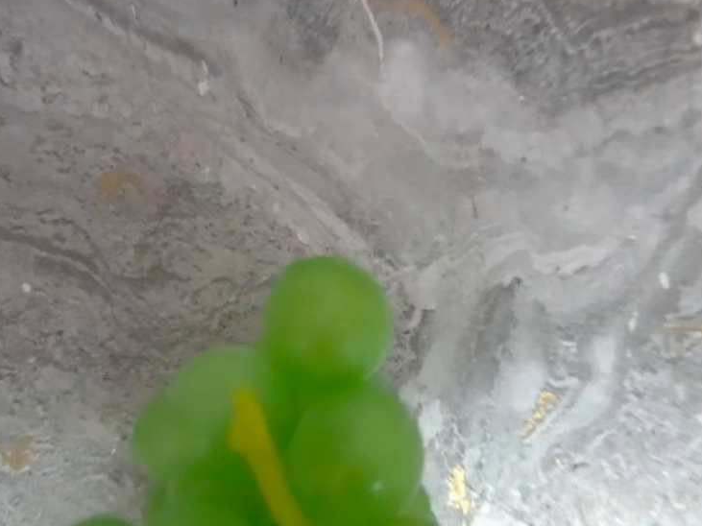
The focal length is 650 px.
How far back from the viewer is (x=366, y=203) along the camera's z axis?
15.0cm

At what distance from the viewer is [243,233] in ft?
0.498

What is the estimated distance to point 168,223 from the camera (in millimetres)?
152

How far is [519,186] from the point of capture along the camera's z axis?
0.484 feet

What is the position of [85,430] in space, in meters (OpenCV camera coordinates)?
(-0.059, 0.036, 0.158)

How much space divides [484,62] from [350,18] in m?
0.031

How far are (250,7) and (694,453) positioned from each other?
145mm

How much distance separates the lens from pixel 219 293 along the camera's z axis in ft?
0.503

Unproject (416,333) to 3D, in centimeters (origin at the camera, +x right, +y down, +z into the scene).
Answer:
(1.6, 1.6, 15.2)

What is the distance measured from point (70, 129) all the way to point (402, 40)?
0.242ft

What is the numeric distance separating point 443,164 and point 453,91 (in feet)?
0.051

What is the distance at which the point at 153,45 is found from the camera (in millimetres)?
149

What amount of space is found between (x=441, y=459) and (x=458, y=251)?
4.7cm

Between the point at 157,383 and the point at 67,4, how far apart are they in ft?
0.257

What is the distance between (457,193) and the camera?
14.8 centimetres

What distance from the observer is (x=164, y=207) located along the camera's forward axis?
0.152 meters

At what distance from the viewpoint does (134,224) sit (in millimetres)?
153

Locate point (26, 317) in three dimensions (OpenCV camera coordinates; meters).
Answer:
(-0.070, 0.012, 0.156)
